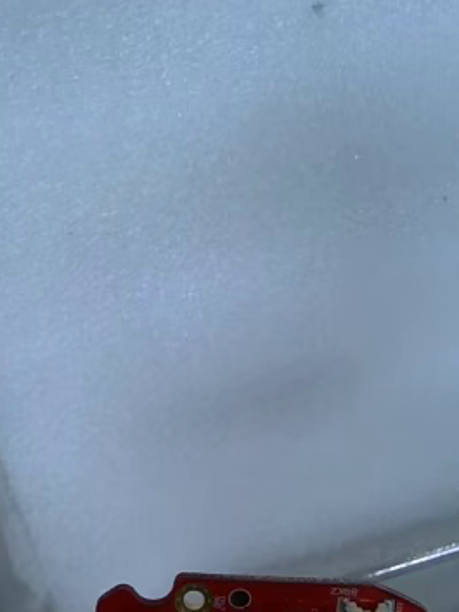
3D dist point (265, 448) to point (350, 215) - 64 mm
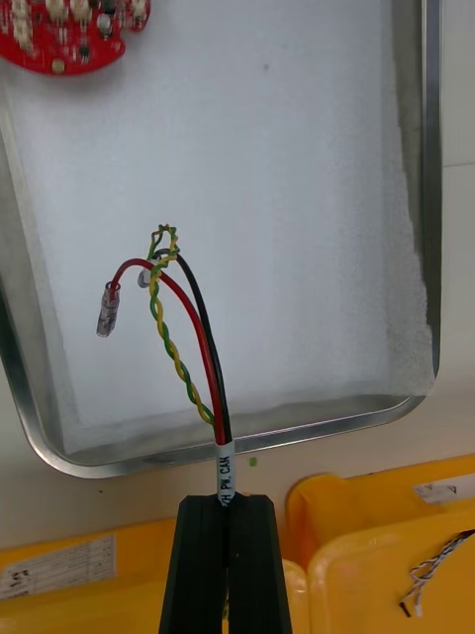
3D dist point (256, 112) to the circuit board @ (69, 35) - 102 mm
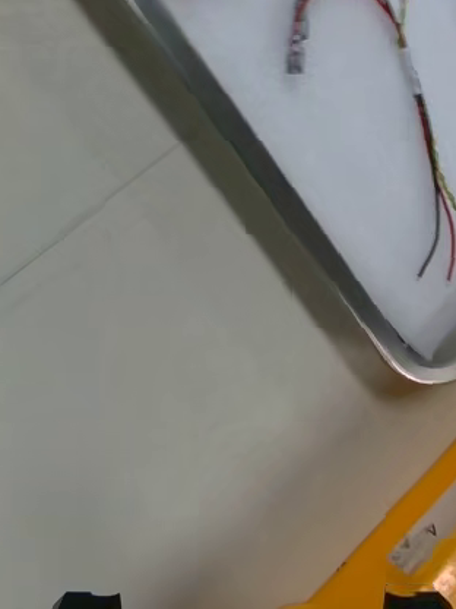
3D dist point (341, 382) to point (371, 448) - 43 mm
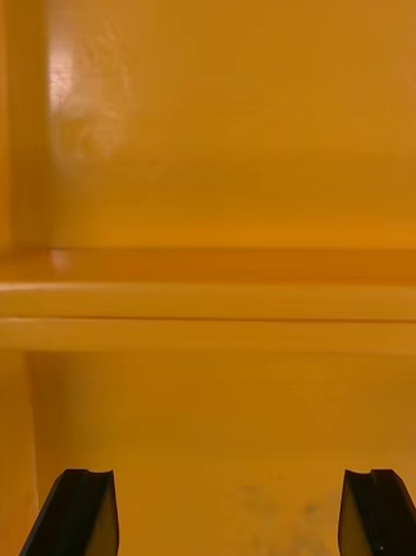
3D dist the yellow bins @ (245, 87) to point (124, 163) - 74 mm
